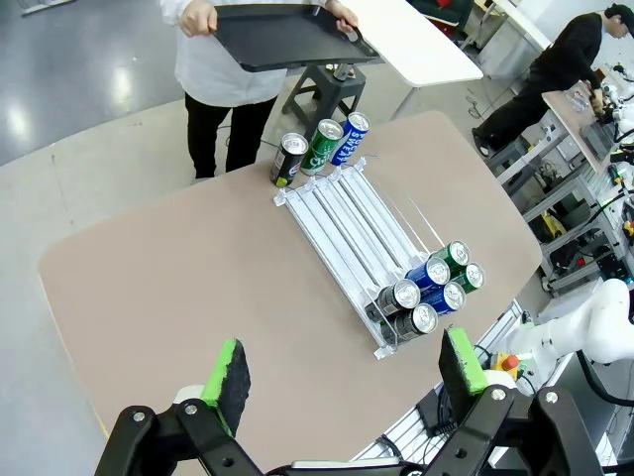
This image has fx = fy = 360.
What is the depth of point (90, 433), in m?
1.053
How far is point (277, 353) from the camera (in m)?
0.599
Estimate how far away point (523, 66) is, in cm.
326.7
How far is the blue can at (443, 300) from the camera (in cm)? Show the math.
Actual size ≈ 6.1 cm
Edges: (433, 307), (463, 290)
Size in the image = sqrt((463 - 433)^2 + (307 - 290)^2) = 34 px
Distance from the camera = focal length * actual size / size in the image = 360 * 6.1 / 34 = 64.6 cm
